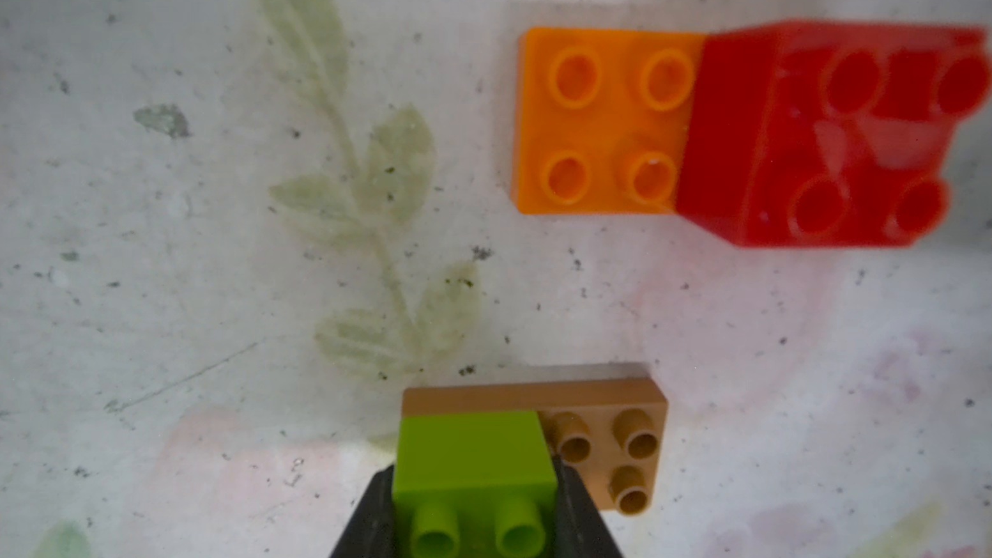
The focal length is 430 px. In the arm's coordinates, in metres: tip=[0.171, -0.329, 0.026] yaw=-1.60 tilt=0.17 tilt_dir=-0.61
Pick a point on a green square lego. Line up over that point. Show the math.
Green square lego: pixel (473, 493)
Where the gripper would land: (471, 496)
Gap right in the picture ≈ 0.000 m
Gap up in the picture ≈ 0.012 m
Picture right, in the arm's axes = (cos(yaw), sin(yaw)) = (cos(-1.60), sin(-1.60)) = (-0.029, -1.000)
Picture up, in the arm's axes = (-sin(yaw), cos(yaw)) = (1.000, -0.029)
Move = gap right · picture right + gap up · picture up = 0.000 · (-0.029, -1.000) + 0.012 · (1.000, -0.029) = (0.012, 0.000) m
Target = tip + move = (0.171, -0.329) + (0.012, 0.000) = (0.183, -0.329) m
Distance to move = √(0.012² + 0.000²) = 0.012 m
Already lined up (within 0.02 m)? 0.012 < 0.02, so yes
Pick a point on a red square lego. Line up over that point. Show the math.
Red square lego: pixel (831, 109)
Where the gripper would land: (471, 496)
Gap right in the picture ≈ 0.048 m
Gap up in the picture ≈ 0.077 m
Picture right, in the arm's axes = (cos(yaw), sin(yaw)) = (cos(-1.60), sin(-1.60)) = (-0.029, -1.000)
Picture up, in the arm's axes = (-sin(yaw), cos(yaw)) = (1.000, -0.029)
Move = gap right · picture right + gap up · picture up = 0.048 · (-0.029, -1.000) + 0.077 · (1.000, -0.029) = (0.076, -0.050) m
Target = tip + move = (0.171, -0.329) + (0.076, -0.050) = (0.247, -0.379) m
Distance to move = √(0.076² + (-0.050)²) = 0.091 m
Already lined up (within 0.02 m)? 0.091 ≥ 0.02, so no
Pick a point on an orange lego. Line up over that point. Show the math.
Orange lego: pixel (605, 85)
Where the gripper would land: (471, 496)
Gap right in the picture ≈ 0.025 m
Gap up in the picture ≈ 0.081 m
Picture right, in the arm's axes = (cos(yaw), sin(yaw)) = (cos(-1.60), sin(-1.60)) = (-0.029, -1.000)
Picture up, in the arm's axes = (-sin(yaw), cos(yaw)) = (1.000, -0.029)
Move = gap right · picture right + gap up · picture up = 0.025 · (-0.029, -1.000) + 0.081 · (1.000, -0.029) = (0.080, -0.027) m
Target = tip + move = (0.171, -0.329) + (0.080, -0.027) = (0.251, -0.356) m
Distance to move = √(0.080² + (-0.027)²) = 0.084 m
Already lined up (within 0.02 m)? 0.084 ≥ 0.02, so no
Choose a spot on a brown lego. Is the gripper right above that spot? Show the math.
Brown lego: pixel (601, 418)
Where the gripper would land: (471, 496)
Gap right in the picture ≈ 0.032 m
Gap up in the picture ≈ 0.011 m
Picture right, in the arm's axes = (cos(yaw), sin(yaw)) = (cos(-1.60), sin(-1.60)) = (-0.029, -1.000)
Picture up, in the arm's axes = (-sin(yaw), cos(yaw)) = (1.000, -0.029)
Move = gap right · picture right + gap up · picture up = 0.032 · (-0.029, -1.000) + 0.011 · (1.000, -0.029) = (0.010, -0.032) m
Target = tip + move = (0.171, -0.329) + (0.010, -0.032) = (0.181, -0.361) m
Distance to move = √(0.010² + (-0.032)²) = 0.034 m
Lined up (within 0.02 m)? 0.034 ≥ 0.02, so no
